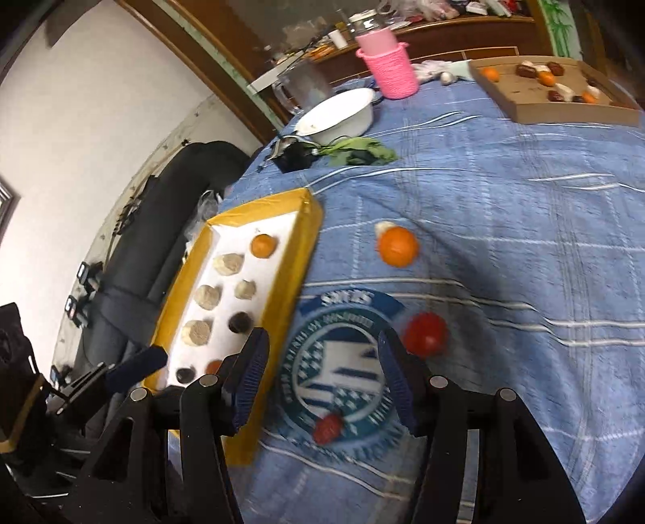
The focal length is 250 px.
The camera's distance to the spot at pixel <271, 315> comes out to 22 centimeters.
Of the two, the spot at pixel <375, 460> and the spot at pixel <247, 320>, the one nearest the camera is the spot at pixel <375, 460>.
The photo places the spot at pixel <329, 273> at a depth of 25 centimeters.
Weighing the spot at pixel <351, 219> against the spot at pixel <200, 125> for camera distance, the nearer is the spot at pixel <351, 219>.
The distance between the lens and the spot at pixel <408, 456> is 13 centimeters.
